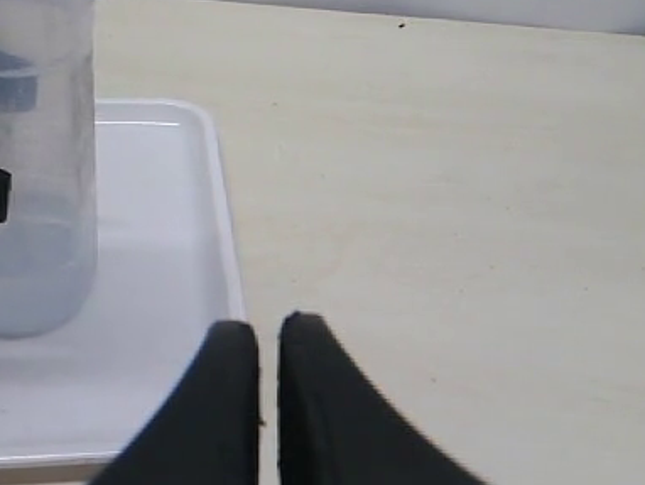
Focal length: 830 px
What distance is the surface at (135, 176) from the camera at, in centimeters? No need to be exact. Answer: approx. 47 cm
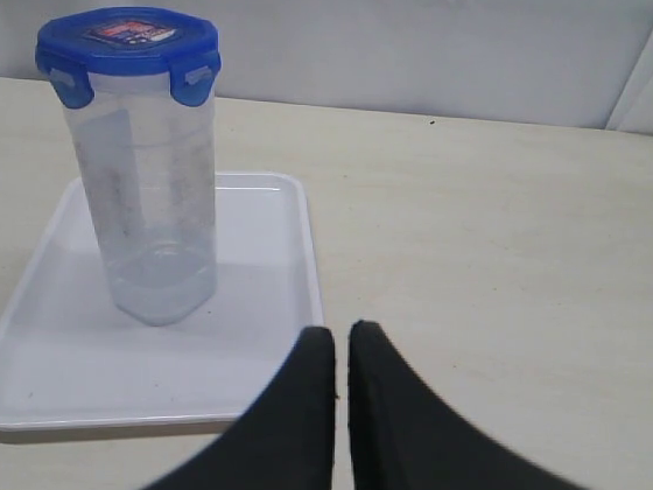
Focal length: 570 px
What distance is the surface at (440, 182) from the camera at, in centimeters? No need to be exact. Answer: approx. 57 cm
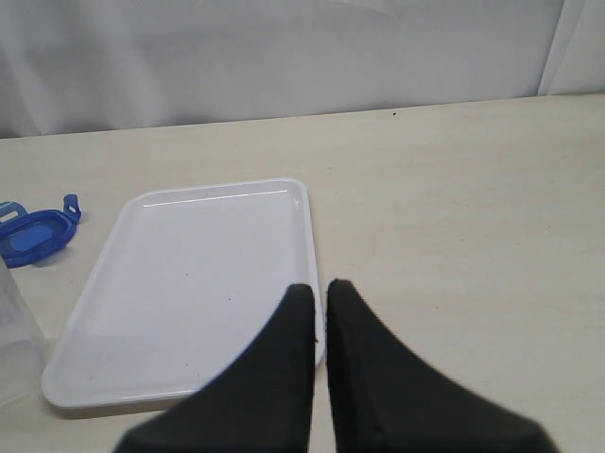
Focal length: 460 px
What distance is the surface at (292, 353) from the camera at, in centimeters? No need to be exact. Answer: approx. 8 cm
